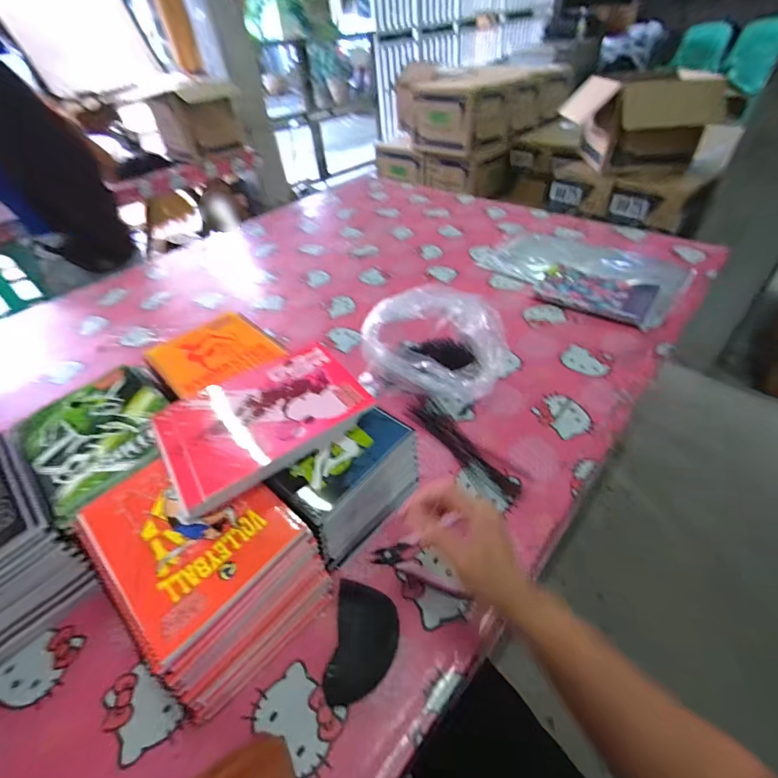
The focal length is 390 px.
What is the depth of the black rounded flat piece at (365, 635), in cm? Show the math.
Edge pixels: (368, 585), (347, 707)
True size ~ 12.5 cm
Apparent size = sqrt((368 - 347)**2 + (707 - 585)**2) = 124 px
Depth = focal length * true size / apparent size = 390 * 12.5 / 124 = 39.3 cm
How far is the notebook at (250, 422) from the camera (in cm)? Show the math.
Edge pixels: (166, 473), (344, 367)
True size ~ 24.2 cm
Apparent size = sqrt((344 - 166)**2 + (473 - 367)**2) = 207 px
Depth = focal length * true size / apparent size = 390 * 24.2 / 207 = 45.6 cm
